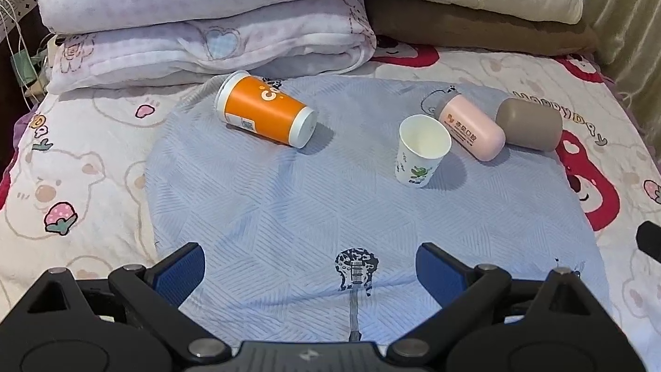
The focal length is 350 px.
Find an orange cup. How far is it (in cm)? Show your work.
Position in the image: (265, 108)
Endpoints: (219, 89), (312, 135)
Size in the image = sqrt((312 - 219)**2 + (135 - 89)**2) = 104 px
Physical size ~ 15.1 cm
Depth = focal length * physical size / size in the image = 350 * 15.1 / 104 = 50.8 cm
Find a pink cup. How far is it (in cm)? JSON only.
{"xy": [473, 126], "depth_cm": 46.9}
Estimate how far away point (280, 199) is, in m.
0.45
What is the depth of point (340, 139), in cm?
52.2
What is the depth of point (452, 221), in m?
0.43
